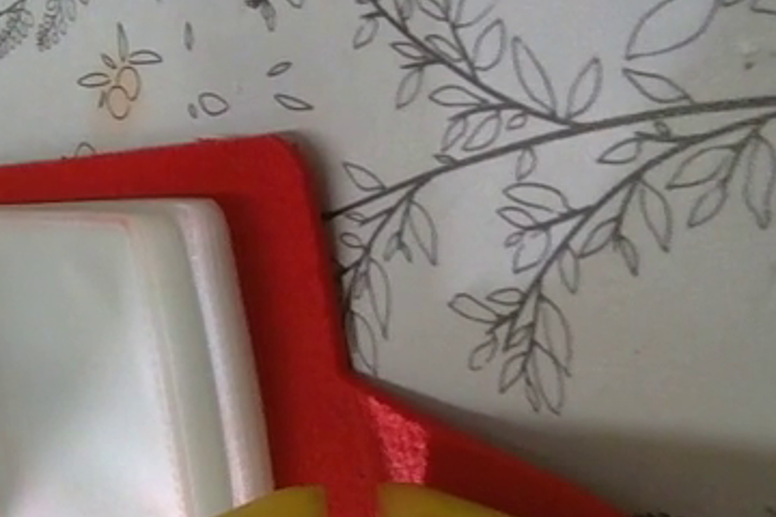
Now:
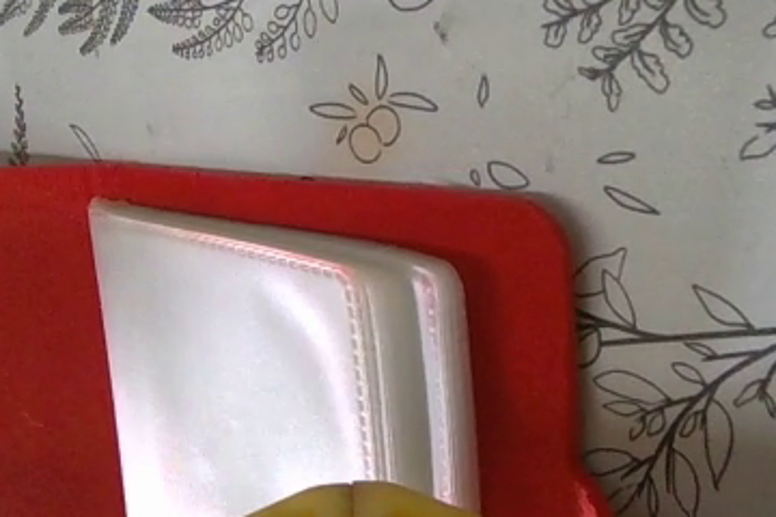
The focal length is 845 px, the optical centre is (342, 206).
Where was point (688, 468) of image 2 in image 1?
[365, 326]
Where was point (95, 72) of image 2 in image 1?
out of view
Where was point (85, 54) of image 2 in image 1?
out of view
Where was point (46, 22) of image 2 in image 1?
out of view
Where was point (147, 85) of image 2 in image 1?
out of view
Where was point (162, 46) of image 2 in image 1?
out of view
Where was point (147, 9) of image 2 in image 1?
out of view
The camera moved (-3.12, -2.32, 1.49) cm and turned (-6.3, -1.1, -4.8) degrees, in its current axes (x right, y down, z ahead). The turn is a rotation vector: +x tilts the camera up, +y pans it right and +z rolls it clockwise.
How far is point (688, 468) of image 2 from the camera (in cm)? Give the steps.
In image 1: (365, 326)
Lens distortion: small
Corrected for the turn = (365, 326) rotated by (6.3, 1.1, 4.8) degrees = (375, 235)
Shift in x = 375 − 688 = -313 px
Pixels from centre = 375 − 342 = 33 px
Depth = (focal length × move right − pixels from centre × move ahead) ÷ shift = (845 × (-3.12) − 33 × 1.49) ÷ (-313) = (-2636.4 − 49.17) ÷ (-313) = -2685.57 ÷ (-313) = 8.6 cm
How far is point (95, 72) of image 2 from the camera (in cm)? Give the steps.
In image 1: out of view, so can't triangulate
Estimated depth ≈ 14.3 cm
